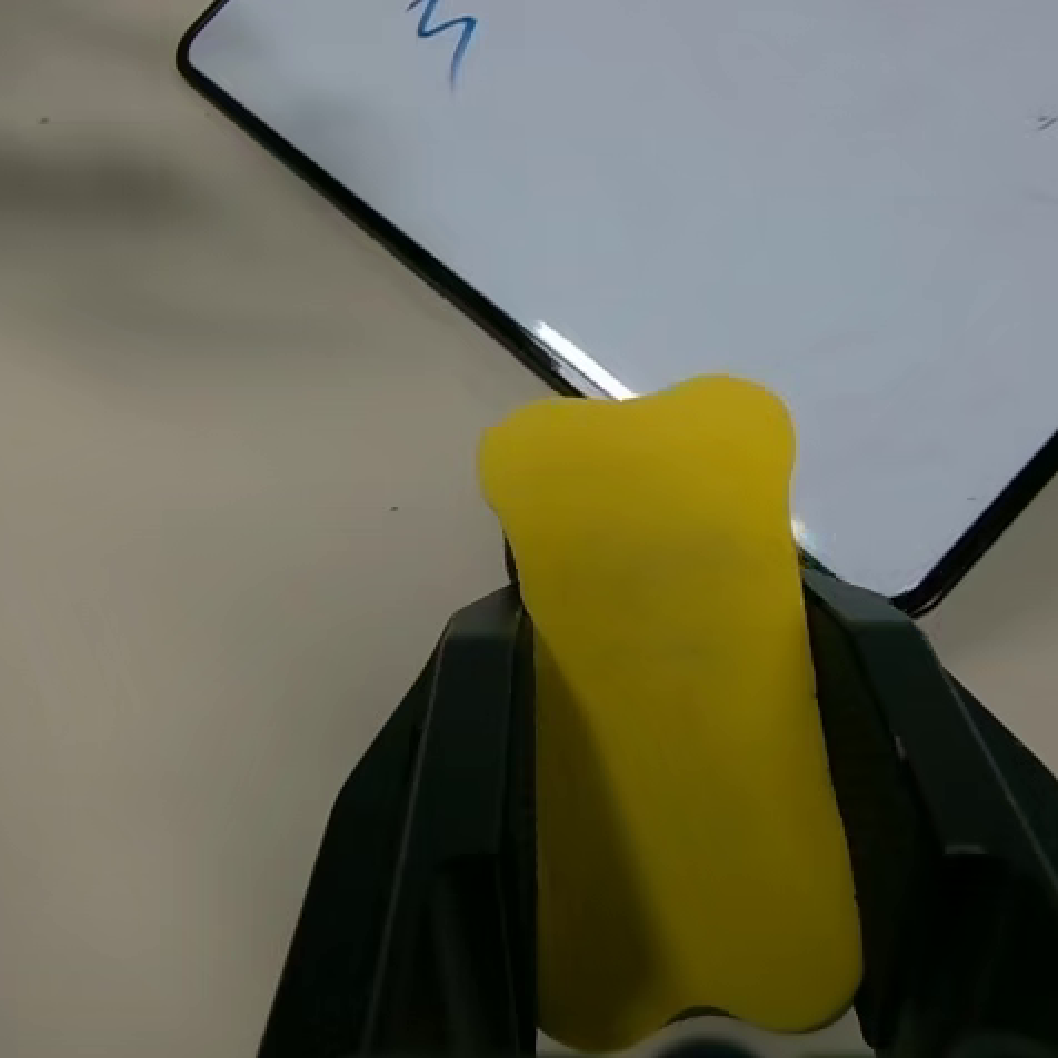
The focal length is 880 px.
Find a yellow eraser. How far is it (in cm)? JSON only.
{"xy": [692, 856], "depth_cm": 7.8}
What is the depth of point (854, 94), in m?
0.198
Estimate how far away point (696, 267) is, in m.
0.197
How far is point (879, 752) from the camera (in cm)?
7.0
